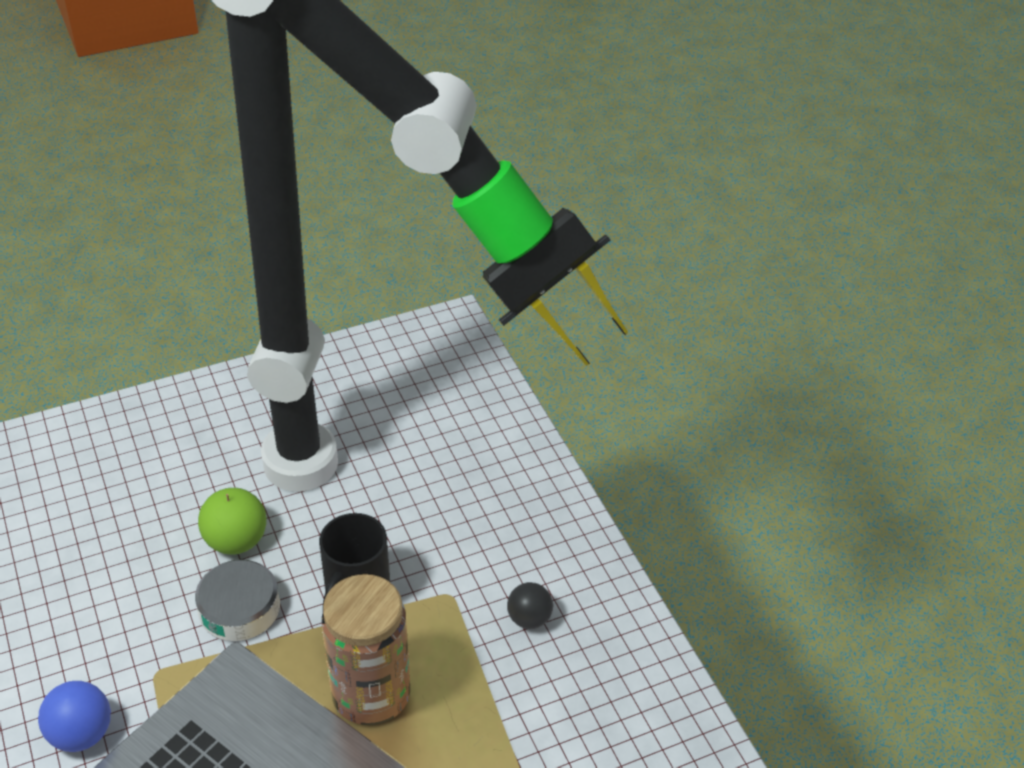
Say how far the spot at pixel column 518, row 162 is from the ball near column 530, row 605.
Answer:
2.09 metres.
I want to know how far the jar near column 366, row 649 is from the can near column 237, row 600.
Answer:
0.22 metres.
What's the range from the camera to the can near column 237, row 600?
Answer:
1.41 metres.
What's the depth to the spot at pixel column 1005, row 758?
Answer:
2.22 metres.
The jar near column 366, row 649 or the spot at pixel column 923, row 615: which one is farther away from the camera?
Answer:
The spot at pixel column 923, row 615.
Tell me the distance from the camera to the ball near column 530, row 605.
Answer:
1.40 metres.
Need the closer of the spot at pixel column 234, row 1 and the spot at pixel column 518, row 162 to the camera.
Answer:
The spot at pixel column 234, row 1.
